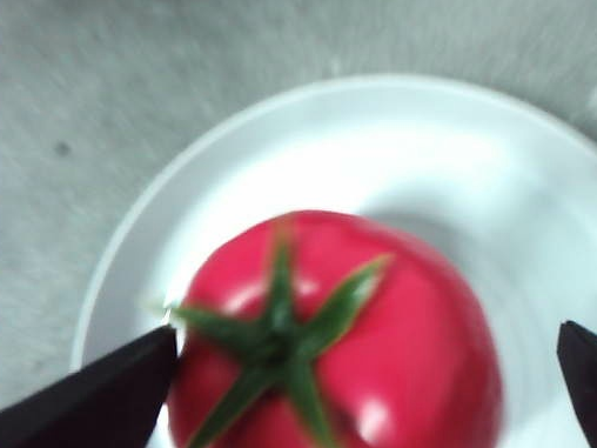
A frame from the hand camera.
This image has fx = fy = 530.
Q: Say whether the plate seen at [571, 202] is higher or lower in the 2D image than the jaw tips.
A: higher
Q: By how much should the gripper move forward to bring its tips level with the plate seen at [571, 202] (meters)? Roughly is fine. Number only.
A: 0.05
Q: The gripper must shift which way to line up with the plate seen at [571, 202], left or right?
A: right
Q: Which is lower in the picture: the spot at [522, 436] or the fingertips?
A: the spot at [522, 436]
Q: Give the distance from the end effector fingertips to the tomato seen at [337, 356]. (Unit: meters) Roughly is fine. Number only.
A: 0.02
